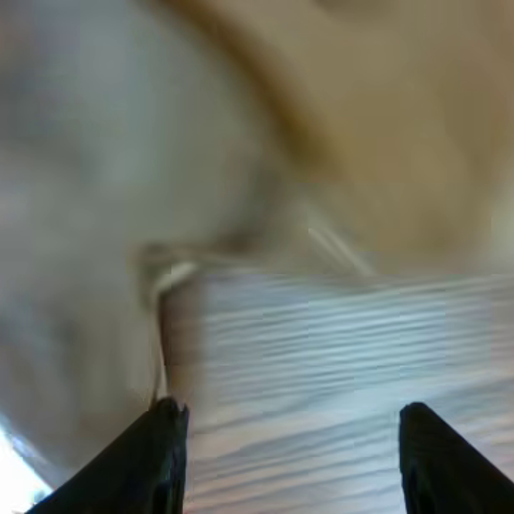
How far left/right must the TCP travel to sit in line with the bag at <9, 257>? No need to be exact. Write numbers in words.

Left: three inches.

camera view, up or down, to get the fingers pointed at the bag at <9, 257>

Up.

